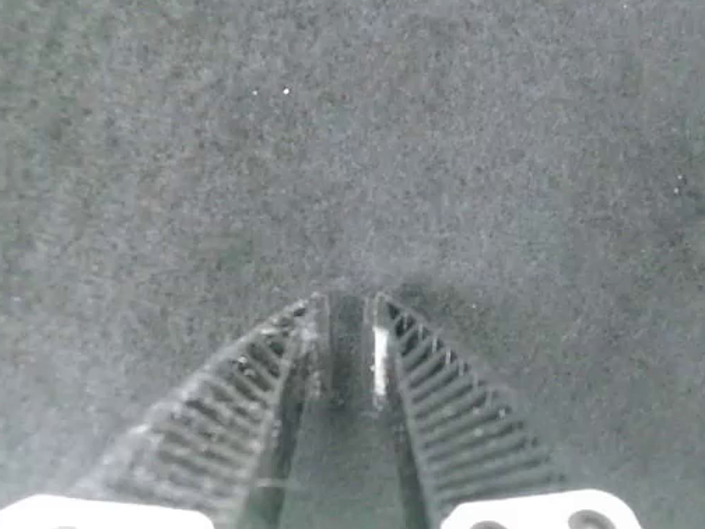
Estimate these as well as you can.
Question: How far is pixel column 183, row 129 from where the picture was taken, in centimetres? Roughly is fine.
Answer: 13

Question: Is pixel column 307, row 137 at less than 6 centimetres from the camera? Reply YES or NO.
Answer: NO.

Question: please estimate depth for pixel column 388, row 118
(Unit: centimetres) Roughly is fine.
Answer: 14

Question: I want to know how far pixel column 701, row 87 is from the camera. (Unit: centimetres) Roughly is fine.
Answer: 15

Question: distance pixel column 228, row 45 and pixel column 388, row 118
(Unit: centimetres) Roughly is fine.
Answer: 4

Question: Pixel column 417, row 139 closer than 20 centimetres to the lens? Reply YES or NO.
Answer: YES.

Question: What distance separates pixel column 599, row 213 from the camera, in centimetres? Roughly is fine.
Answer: 15

